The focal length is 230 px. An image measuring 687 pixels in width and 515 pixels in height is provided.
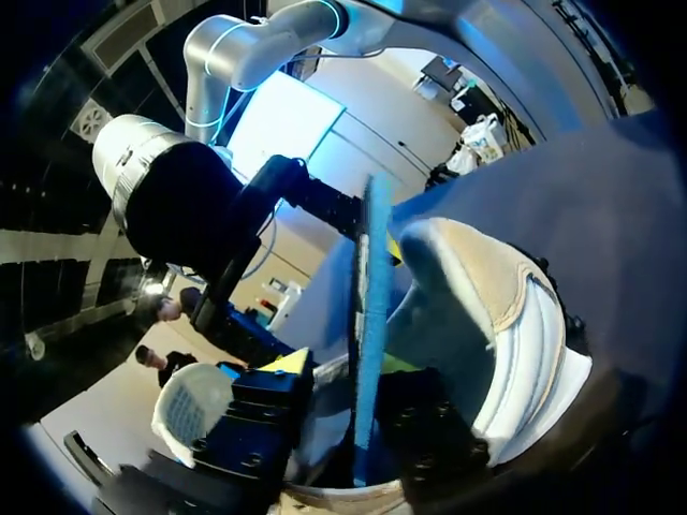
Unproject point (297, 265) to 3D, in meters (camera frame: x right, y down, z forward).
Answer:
(-0.423, 0.025, 2.167)

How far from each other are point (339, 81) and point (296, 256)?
6.510ft

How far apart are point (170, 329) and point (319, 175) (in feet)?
8.286

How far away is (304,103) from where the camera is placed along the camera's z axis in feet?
4.181

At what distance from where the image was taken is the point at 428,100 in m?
2.030

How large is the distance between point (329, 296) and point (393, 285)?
0.288 metres

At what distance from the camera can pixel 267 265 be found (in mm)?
2106

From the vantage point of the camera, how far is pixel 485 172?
0.261m

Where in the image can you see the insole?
(367, 312)

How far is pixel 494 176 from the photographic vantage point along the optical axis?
237 mm

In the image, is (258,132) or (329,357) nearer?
(329,357)

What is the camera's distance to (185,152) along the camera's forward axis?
7.7 centimetres

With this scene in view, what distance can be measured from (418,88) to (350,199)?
9.182 ft

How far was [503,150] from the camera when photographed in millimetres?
1440

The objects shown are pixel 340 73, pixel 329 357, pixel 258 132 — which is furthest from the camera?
pixel 340 73

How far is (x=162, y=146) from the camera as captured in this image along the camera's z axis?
7.0cm

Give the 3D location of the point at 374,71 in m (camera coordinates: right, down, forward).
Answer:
(0.369, -2.184, 1.882)

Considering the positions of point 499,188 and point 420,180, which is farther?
point 420,180
